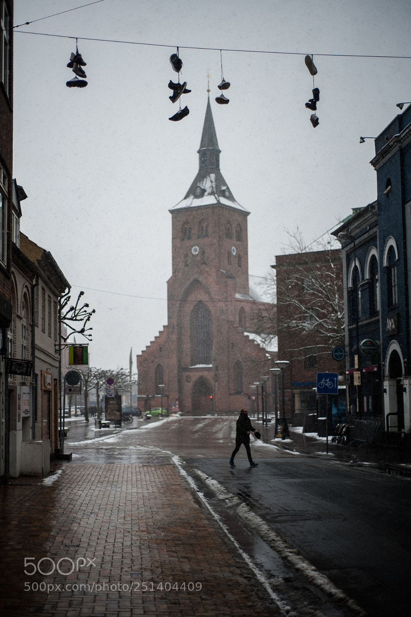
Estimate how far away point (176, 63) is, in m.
12.180
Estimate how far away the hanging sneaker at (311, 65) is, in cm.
1242.2
